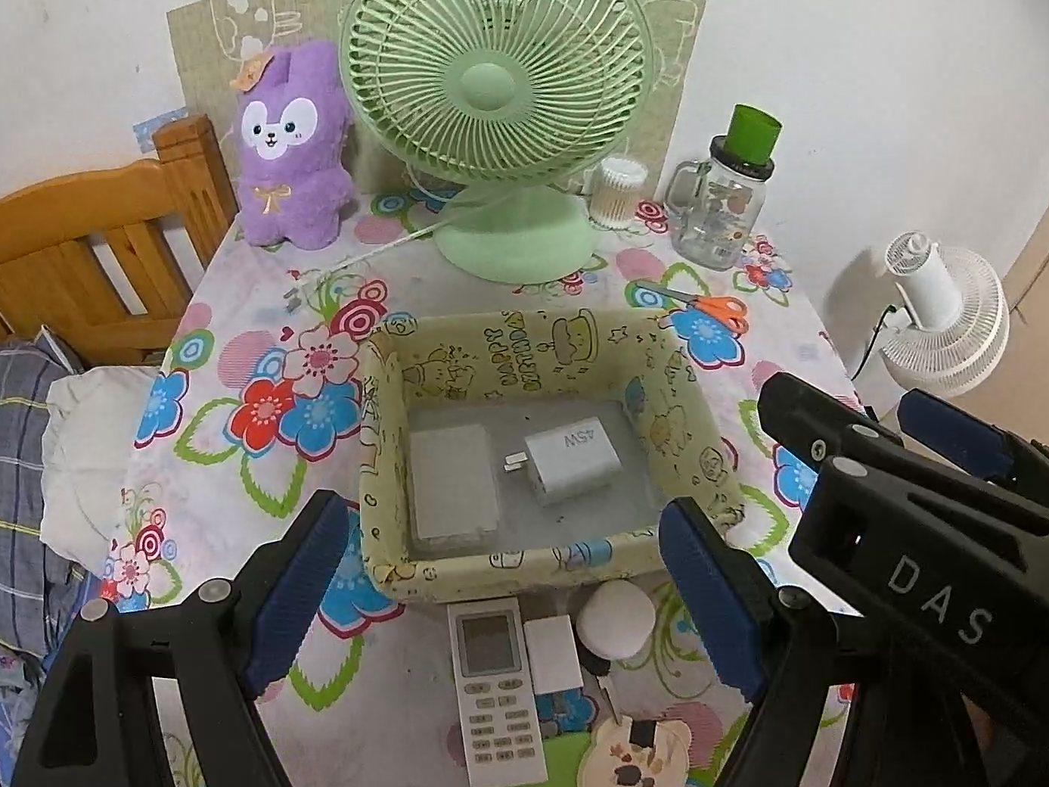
Q1. Were the white charger swapped with the green cup, would the white charger move toward the left side of the frame?
A1. No

Q2. Is the green cup less or more of a hazard to an arm working on the left side of the view than to one on the right?
A2. Less

Q3. Sweeping your eyes across the image from left to right, which do you reach first, the purple plush or the white remote control?
A3. The purple plush

Q4. If a person looks straight into the lens, is the green desk fan on their left side relative to the purple plush?
A4. Yes

Q5. Were the photo printed and hung upside down on a wall, which of the green cup or the white remote control would be seen nearer the floor?
A5. The green cup

